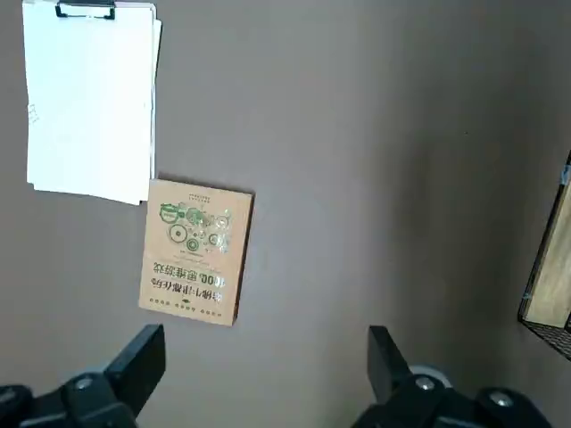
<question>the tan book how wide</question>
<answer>About 174mm</answer>
